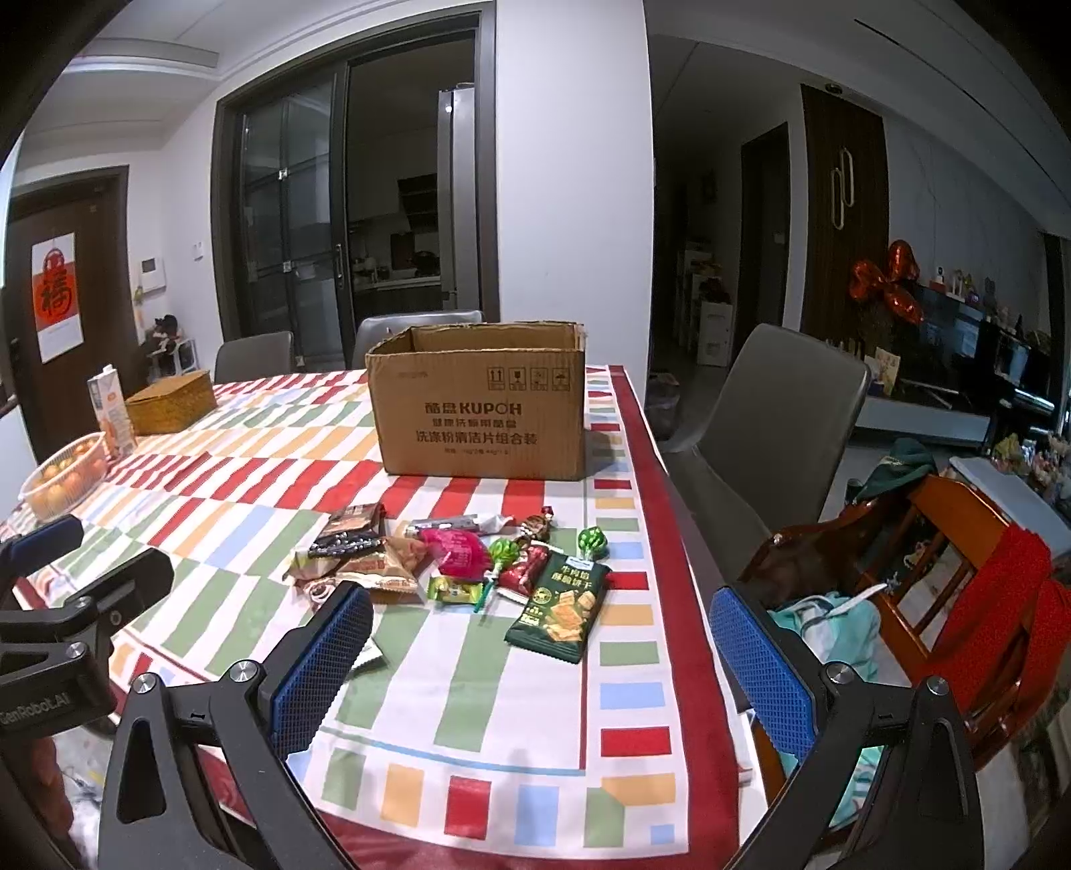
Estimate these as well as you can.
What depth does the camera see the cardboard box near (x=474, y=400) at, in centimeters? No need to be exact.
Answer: 41 centimeters
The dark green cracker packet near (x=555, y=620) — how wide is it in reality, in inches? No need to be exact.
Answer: 2 inches
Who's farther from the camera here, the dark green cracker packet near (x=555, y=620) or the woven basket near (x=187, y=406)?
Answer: The woven basket
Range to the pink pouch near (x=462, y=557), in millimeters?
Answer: 308 millimeters
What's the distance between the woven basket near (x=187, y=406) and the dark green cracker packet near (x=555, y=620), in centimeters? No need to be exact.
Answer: 91 centimeters
